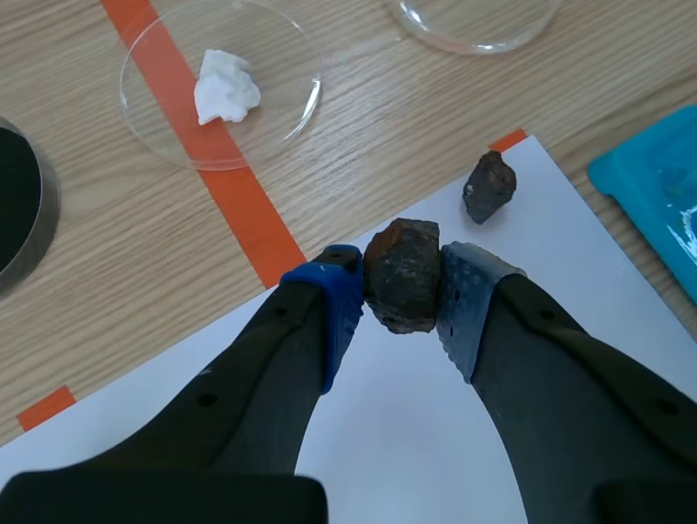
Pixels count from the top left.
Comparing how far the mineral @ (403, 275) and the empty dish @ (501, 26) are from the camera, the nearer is the mineral.
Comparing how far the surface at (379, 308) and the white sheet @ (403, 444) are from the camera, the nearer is the surface at (379, 308).
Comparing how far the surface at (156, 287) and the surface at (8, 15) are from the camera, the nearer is the surface at (156, 287).
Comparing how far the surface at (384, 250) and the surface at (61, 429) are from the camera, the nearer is the surface at (384, 250).
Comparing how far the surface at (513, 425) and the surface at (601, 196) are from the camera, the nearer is the surface at (513, 425).
